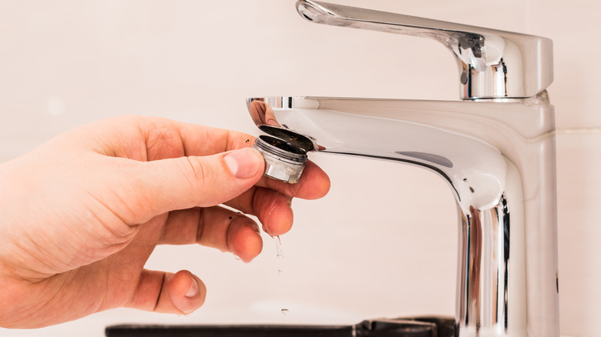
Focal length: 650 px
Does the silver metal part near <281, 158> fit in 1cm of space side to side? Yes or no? No.
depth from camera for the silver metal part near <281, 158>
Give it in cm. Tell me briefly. About 27cm from the camera.
